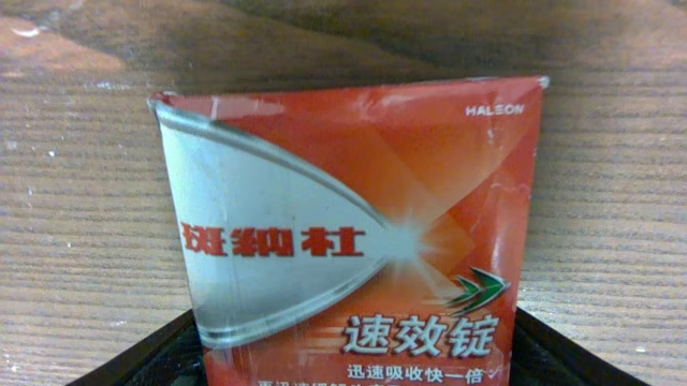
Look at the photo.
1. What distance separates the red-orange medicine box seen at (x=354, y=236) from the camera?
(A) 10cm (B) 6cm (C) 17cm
B
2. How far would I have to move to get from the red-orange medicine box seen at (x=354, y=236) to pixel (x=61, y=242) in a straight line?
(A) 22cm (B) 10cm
B
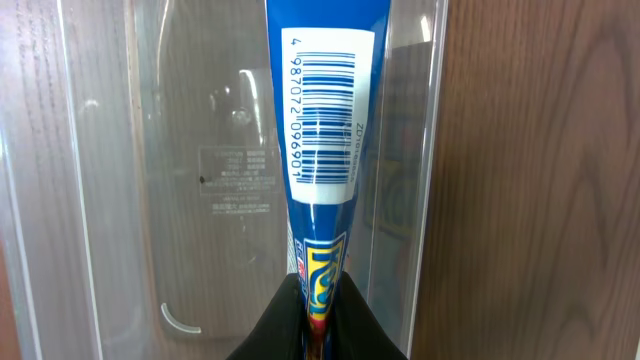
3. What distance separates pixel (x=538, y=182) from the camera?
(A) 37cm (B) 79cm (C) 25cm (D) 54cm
C
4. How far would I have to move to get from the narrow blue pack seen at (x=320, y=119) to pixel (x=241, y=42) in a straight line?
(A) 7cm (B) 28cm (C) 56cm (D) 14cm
D
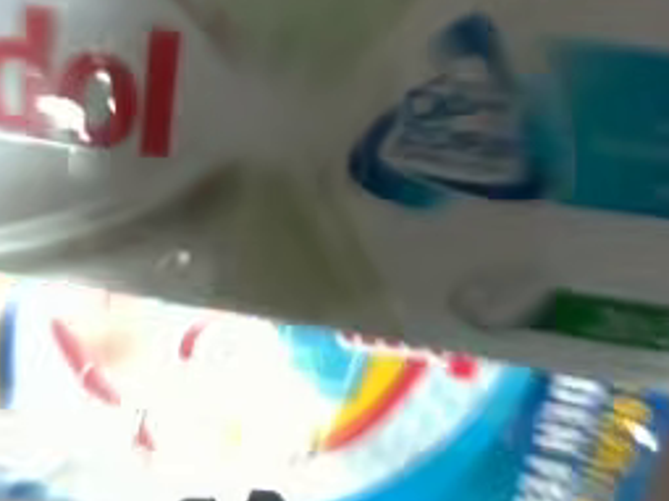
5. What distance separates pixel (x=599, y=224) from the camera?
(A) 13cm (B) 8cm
B
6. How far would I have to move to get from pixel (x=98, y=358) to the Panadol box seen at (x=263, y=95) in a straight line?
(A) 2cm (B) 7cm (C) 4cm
B
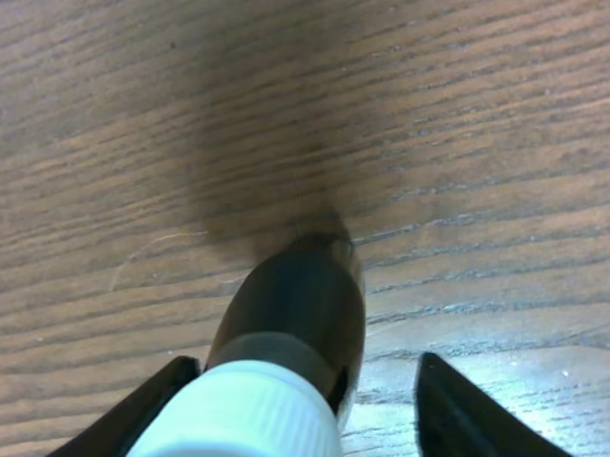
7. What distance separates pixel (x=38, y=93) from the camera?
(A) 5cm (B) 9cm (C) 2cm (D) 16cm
D
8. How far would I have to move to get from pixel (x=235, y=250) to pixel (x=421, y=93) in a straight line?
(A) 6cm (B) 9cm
B
